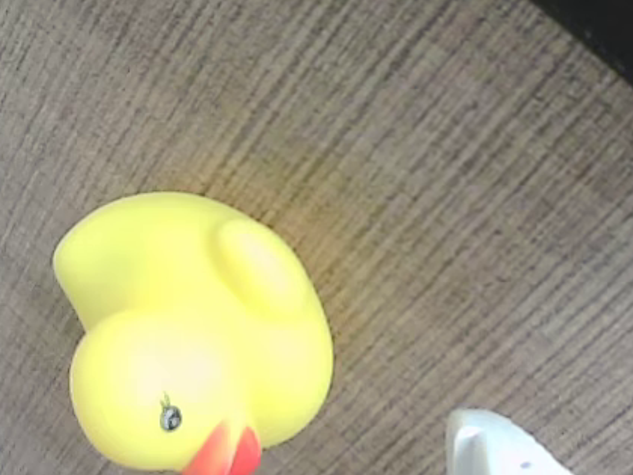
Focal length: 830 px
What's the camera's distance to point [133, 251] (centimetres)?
10.0

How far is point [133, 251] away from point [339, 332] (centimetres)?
2.9

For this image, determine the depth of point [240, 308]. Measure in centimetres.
9.9

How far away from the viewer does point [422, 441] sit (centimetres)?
11.2

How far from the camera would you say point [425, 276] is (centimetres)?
10.0

